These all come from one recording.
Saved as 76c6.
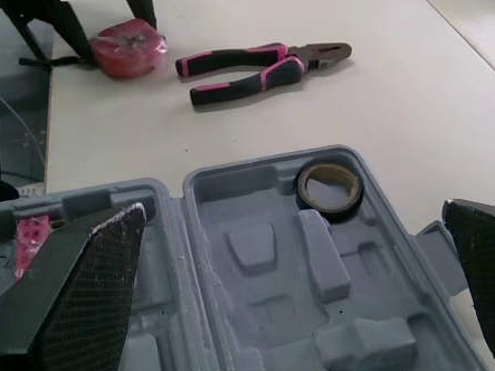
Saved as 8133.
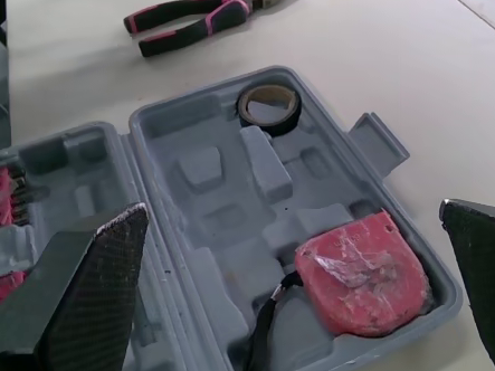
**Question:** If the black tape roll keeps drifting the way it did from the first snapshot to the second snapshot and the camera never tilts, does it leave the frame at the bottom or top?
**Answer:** top

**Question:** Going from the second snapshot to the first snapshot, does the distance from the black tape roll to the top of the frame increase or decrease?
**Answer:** increase

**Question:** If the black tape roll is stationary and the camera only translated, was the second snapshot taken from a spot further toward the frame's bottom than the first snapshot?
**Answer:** yes

